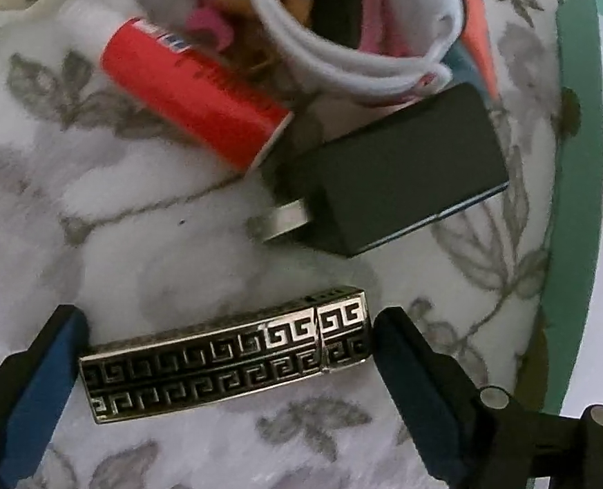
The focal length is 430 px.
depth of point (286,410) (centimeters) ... 13.4
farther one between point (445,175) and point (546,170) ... point (546,170)
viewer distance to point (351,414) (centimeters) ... 14.0
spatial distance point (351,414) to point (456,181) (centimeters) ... 8.6
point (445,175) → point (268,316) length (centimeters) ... 5.9
